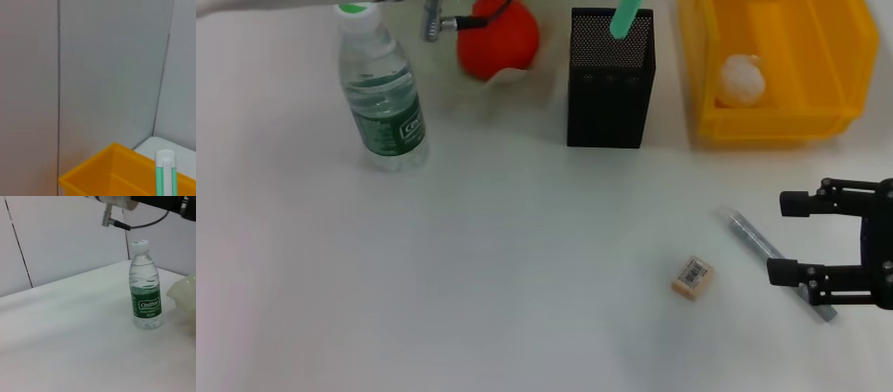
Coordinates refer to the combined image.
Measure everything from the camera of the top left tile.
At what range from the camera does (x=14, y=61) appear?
29.3cm

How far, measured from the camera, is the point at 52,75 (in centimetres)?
34.8

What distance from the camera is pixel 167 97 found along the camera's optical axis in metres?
0.721

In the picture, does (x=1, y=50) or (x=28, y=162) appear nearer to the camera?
(x=1, y=50)

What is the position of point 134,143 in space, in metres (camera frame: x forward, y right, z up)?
(0.672, 0.098, -0.125)

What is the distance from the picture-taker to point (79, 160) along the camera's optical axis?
468 mm

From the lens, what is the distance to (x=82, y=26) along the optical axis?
0.371 m

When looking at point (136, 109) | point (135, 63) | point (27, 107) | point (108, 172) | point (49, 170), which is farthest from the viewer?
point (136, 109)

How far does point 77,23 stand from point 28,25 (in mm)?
86

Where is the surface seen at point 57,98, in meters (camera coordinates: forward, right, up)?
(0.370, -0.060, 0.000)

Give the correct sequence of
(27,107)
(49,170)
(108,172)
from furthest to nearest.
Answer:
(108,172), (49,170), (27,107)

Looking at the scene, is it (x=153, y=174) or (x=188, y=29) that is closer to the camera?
(x=153, y=174)

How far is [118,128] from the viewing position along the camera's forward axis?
56.4 cm

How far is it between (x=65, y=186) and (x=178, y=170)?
0.349 meters

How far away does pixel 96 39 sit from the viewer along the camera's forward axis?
1.341 feet

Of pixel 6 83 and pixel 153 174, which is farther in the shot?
pixel 153 174

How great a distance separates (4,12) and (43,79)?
99 millimetres

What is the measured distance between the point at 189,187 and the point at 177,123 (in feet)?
1.193

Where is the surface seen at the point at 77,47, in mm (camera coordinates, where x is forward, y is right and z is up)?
(374, -31, 75)

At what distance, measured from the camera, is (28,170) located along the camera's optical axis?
36.5cm

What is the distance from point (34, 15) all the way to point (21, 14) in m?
0.018

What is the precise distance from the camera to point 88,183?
40.7cm

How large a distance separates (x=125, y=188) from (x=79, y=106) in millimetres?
172
